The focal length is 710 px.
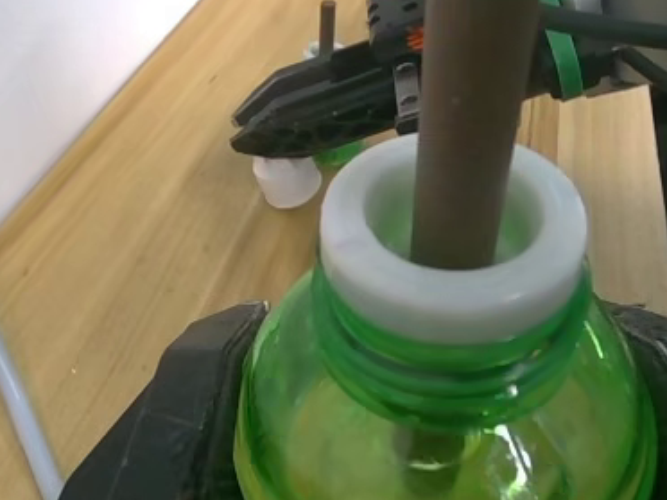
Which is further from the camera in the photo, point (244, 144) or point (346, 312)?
point (244, 144)

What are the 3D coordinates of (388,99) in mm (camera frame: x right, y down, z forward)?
(21, -57, 269)

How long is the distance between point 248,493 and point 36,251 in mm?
259

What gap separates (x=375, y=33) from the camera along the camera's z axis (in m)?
0.26

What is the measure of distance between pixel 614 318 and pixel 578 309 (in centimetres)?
1.7

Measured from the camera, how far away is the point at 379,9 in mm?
265

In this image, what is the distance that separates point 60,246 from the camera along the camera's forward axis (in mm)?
304

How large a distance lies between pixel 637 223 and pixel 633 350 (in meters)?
0.27

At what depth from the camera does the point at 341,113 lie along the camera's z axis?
0.899 ft

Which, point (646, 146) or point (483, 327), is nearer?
point (483, 327)

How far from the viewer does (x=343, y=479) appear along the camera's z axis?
0.07m

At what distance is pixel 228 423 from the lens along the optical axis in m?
0.07

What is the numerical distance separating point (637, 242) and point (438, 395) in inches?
11.15

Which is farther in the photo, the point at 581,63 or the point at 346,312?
the point at 581,63

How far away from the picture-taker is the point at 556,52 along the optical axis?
247 millimetres

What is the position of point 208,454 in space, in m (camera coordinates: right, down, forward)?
(-0.011, 0.019, 0.065)

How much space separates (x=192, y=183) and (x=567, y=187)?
280mm

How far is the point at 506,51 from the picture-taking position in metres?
0.05

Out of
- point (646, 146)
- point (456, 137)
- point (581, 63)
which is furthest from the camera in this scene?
point (646, 146)

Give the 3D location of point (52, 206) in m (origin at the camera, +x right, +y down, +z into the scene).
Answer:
(-0.125, -0.019, 0.320)

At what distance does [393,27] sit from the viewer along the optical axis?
25.5 cm

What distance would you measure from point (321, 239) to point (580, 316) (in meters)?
0.03

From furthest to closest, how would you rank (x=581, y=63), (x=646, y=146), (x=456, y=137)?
(x=646, y=146) → (x=581, y=63) → (x=456, y=137)
